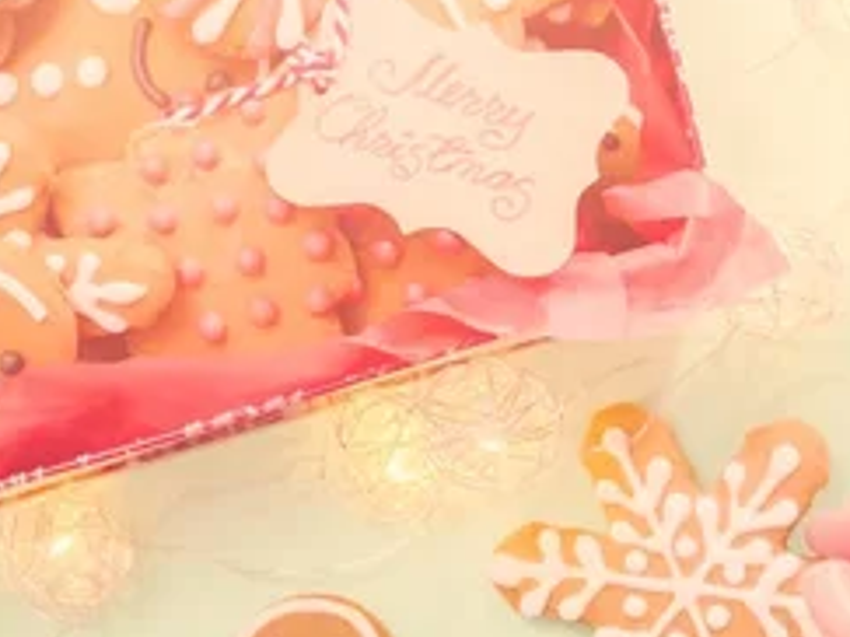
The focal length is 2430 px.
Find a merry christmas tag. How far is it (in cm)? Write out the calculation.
Location: (452, 134)
Endpoints: (302, 110), (596, 159)
Size in the image = √((596 - 302)² + (159 - 110)²) = 298 px
Real size ≈ 6.8 cm
Depth = focal length × real size / size in the image = 2430 × 6.8 / 298 = 55.4 cm
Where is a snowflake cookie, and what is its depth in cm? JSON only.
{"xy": [676, 589], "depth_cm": 61.8}
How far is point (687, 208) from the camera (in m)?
0.568
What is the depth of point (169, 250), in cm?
55.9
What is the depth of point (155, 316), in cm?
56.0
